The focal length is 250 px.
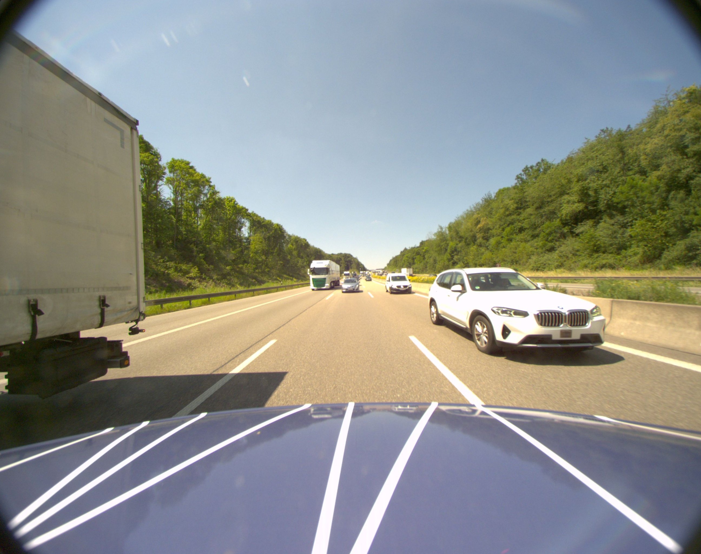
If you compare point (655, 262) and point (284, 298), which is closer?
point (284, 298)

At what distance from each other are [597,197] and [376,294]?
43.0 m

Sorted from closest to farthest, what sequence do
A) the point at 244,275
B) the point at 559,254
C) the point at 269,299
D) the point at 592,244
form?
the point at 269,299
the point at 592,244
the point at 559,254
the point at 244,275

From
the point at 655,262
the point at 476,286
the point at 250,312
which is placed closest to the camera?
the point at 476,286

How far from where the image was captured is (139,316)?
3.65 meters

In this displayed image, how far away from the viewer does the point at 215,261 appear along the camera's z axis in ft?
178

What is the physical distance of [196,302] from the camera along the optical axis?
17096 mm

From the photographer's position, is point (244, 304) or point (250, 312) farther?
point (244, 304)

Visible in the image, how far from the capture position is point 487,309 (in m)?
5.35

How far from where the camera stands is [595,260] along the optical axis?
33787mm

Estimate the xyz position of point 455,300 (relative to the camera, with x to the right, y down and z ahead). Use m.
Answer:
(2.57, 0.52, 6.09)

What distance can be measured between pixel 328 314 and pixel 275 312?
3.19m

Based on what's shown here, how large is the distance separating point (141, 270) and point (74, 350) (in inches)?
49.0

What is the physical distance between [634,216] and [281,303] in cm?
4875

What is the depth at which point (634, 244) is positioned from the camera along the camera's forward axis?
3191 cm

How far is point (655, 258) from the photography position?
1102 inches

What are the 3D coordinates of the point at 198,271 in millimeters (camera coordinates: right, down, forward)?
(-25615, -1426, 41151)

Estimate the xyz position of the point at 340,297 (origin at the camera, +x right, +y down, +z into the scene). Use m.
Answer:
(-0.93, 1.45, 19.71)

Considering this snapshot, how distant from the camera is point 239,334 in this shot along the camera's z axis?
770 centimetres

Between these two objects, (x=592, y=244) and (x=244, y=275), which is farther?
(x=244, y=275)

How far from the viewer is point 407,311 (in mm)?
11430

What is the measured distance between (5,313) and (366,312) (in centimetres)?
1017

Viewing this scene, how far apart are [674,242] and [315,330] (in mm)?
38468
